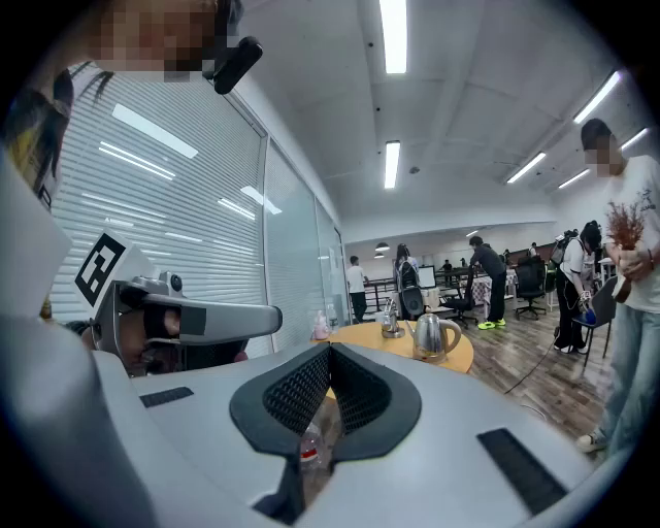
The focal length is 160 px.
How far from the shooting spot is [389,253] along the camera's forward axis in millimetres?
5681

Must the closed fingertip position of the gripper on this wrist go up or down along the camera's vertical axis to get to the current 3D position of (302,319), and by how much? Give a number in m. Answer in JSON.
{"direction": "down", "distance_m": 0.412}

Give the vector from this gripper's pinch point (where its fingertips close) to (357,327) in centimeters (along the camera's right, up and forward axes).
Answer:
(22.9, -47.8, 117.2)

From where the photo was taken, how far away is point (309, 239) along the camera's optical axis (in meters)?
1.74

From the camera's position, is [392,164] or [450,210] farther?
[450,210]

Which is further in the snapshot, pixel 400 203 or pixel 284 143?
pixel 400 203

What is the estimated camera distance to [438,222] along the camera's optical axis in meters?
3.62

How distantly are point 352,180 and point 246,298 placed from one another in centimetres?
385.1

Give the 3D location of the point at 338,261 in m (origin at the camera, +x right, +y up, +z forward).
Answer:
(0.161, 0.093, 3.428)

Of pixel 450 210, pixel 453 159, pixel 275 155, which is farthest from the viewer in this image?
pixel 450 210

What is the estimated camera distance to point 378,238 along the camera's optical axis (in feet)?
13.11

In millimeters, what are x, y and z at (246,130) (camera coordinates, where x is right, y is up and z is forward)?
(-598, 958, 816)

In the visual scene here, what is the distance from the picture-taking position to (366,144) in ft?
8.46

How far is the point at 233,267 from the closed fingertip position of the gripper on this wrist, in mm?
755

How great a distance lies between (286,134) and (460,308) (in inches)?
144.26

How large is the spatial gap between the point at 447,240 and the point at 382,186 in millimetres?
3392

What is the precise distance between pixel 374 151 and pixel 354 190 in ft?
4.54

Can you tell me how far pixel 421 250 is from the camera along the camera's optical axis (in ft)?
17.67

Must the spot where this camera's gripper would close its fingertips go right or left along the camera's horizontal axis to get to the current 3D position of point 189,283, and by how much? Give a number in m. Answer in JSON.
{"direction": "left", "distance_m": 0.525}

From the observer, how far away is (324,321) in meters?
1.08

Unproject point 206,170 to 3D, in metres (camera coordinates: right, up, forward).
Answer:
(-0.586, 0.447, 0.549)

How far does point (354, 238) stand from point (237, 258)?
362.6 cm

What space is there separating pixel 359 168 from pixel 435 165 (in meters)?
1.97

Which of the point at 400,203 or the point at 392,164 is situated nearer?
the point at 392,164

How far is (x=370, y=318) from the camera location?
3880 millimetres

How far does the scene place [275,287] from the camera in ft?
3.26

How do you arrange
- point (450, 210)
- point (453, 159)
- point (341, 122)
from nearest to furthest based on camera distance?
point (341, 122) < point (453, 159) < point (450, 210)
